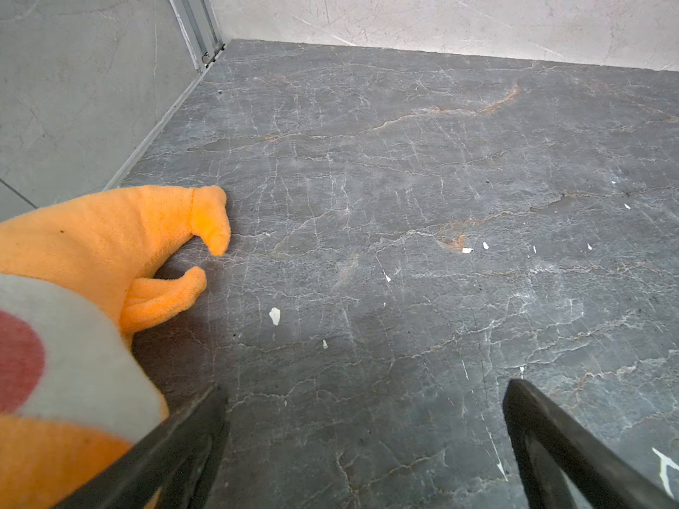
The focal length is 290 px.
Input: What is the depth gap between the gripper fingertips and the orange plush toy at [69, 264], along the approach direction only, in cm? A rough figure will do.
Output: Roughly 4 cm.
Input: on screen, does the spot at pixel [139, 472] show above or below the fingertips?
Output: In the photo, the spot at pixel [139, 472] is below the fingertips.
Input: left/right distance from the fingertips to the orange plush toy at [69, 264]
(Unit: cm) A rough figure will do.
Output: Approximately 13 cm to the left.
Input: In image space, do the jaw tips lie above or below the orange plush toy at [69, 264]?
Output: In the camera image, the jaw tips are below the orange plush toy at [69, 264].
